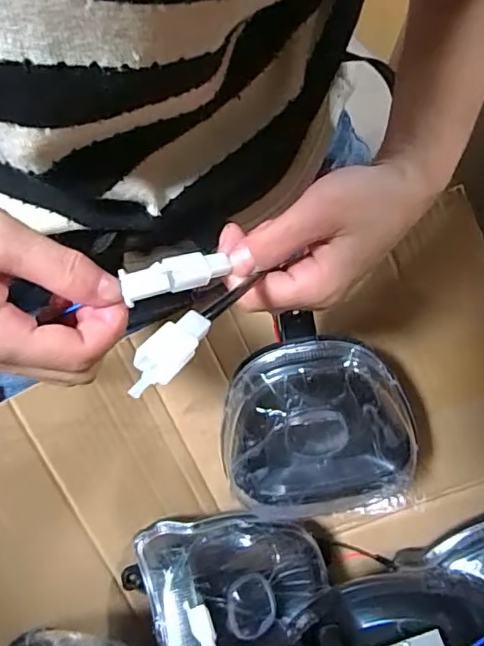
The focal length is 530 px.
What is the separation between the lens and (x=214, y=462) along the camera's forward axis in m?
0.409

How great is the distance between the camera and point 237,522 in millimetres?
358

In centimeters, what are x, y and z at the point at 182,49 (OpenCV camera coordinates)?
(-2.0, -9.5, 19.2)

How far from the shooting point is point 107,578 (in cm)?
36.1

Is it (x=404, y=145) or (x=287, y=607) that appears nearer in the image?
(x=404, y=145)

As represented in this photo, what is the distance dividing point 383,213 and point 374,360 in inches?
4.33

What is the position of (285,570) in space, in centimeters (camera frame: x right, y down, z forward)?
(3.1, 17.7, 37.5)

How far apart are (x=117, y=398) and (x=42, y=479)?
70mm

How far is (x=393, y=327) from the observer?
1.217ft

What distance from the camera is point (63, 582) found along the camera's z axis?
1.131 feet

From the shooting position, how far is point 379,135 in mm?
419

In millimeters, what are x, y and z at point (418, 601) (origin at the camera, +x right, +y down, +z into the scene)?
(122, 192, 356)

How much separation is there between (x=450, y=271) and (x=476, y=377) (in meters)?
0.080

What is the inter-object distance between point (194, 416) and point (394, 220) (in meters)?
0.224

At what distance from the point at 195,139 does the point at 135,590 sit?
28.8cm

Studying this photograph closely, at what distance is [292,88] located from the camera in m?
0.277

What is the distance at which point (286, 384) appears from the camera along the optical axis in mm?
311

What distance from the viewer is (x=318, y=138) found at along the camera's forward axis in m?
0.346

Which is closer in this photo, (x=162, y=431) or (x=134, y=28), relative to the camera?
(x=134, y=28)

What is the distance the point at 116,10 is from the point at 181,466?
0.307 metres

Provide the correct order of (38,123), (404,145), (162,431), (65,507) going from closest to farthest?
(38,123)
(404,145)
(65,507)
(162,431)

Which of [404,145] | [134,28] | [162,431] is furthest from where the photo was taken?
[162,431]

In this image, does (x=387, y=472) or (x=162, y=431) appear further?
(x=162, y=431)
